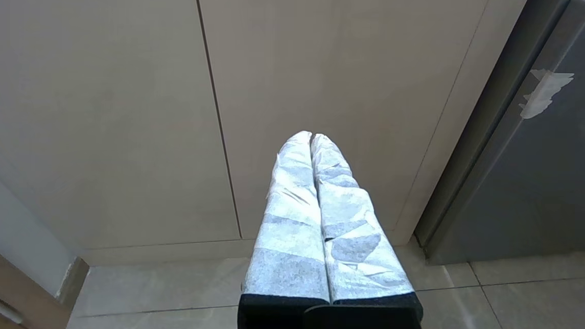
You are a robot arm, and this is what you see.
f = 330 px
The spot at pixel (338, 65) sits 23.8 inches from the camera.
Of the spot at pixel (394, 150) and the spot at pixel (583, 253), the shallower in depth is the spot at pixel (394, 150).
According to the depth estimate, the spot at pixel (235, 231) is 39.0 inches from the camera.
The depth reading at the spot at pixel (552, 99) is 24.0 inches.
